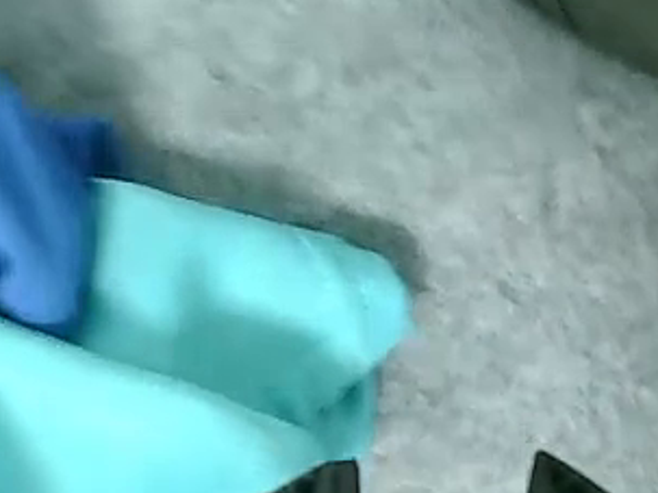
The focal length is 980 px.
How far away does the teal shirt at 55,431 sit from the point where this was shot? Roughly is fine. Roughly 0.20 meters.
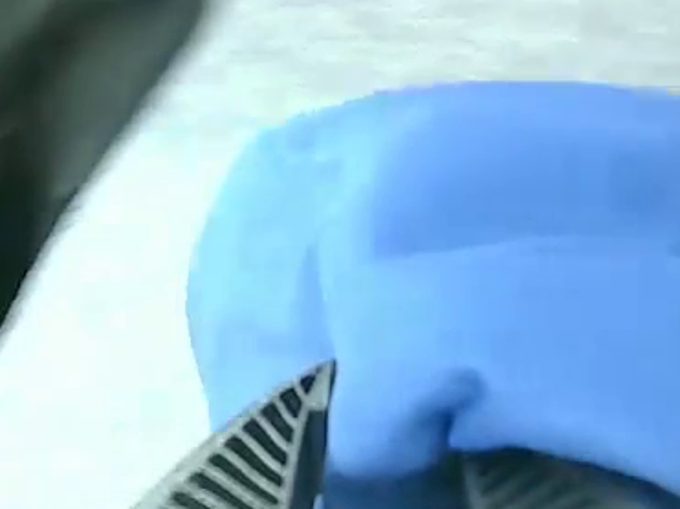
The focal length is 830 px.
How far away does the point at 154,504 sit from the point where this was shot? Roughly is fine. Roughly 0.10 meters.
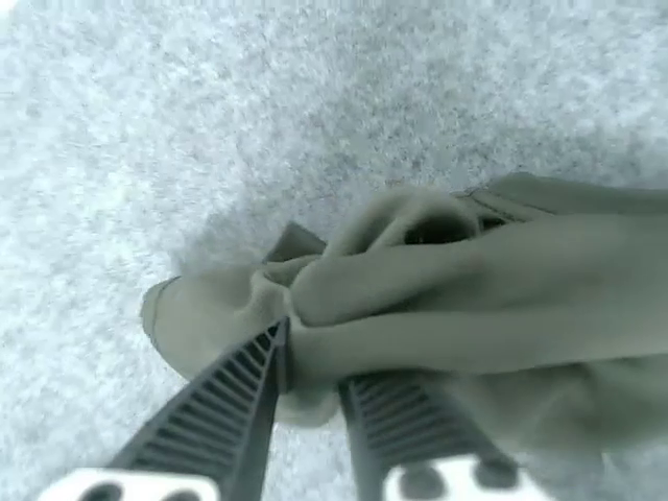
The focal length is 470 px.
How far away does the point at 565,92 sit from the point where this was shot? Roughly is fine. Roughly 0.20 meters.
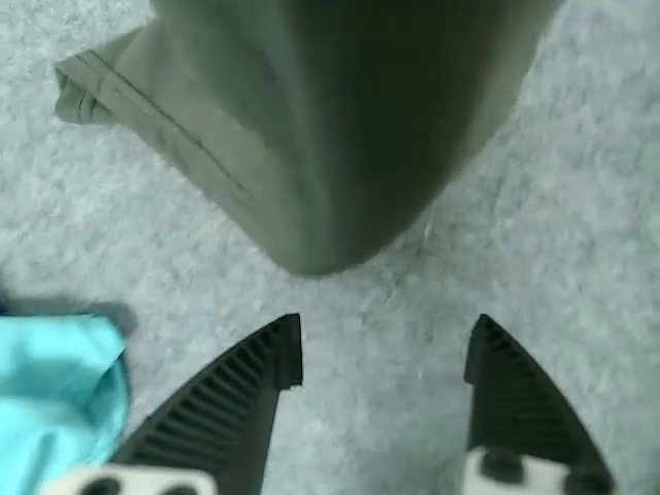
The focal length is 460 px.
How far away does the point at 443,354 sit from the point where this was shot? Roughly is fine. Roughly 0.25 meters.
